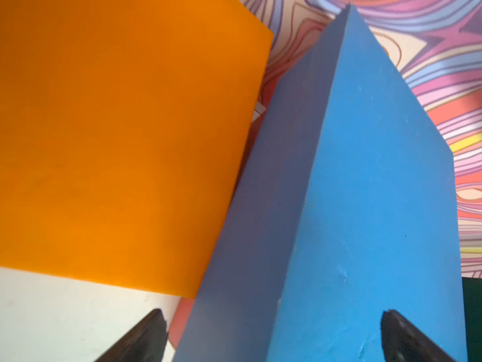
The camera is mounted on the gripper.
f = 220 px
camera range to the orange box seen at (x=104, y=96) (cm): 18.4
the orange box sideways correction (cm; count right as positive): -13.7
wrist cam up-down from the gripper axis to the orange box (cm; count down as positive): -7.4
